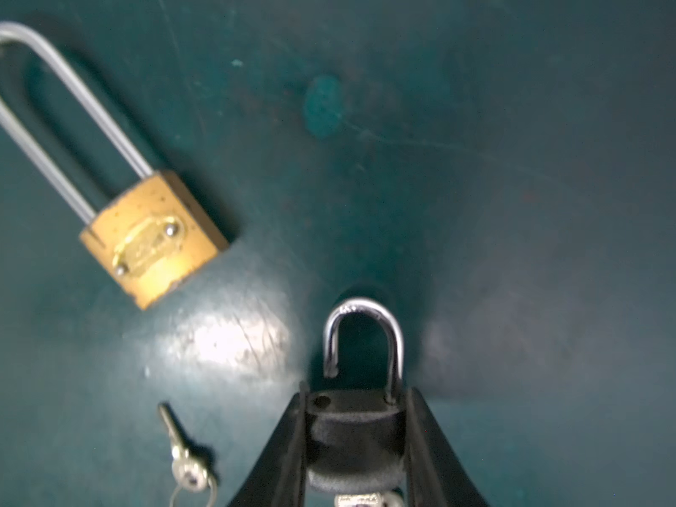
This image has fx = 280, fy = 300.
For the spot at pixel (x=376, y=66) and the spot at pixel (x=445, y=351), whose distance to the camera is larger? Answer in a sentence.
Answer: Looking at the spot at pixel (x=376, y=66) and the spot at pixel (x=445, y=351), the one further back is the spot at pixel (x=445, y=351).
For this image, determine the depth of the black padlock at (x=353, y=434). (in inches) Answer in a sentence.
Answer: Relative to the camera, the black padlock at (x=353, y=434) sits at a depth of 3.3 inches.
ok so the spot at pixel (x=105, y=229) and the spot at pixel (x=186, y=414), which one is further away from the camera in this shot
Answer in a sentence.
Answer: Checking the spot at pixel (x=105, y=229) against the spot at pixel (x=186, y=414), the farther from the camera turns out to be the spot at pixel (x=186, y=414).
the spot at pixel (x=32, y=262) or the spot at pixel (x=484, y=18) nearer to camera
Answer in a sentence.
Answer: Comparing the spot at pixel (x=32, y=262) and the spot at pixel (x=484, y=18), the smaller distance from the camera belongs to the spot at pixel (x=484, y=18).
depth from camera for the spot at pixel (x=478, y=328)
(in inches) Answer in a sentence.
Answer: Along the camera's viewing axis, the spot at pixel (x=478, y=328) is 3.8 inches out.
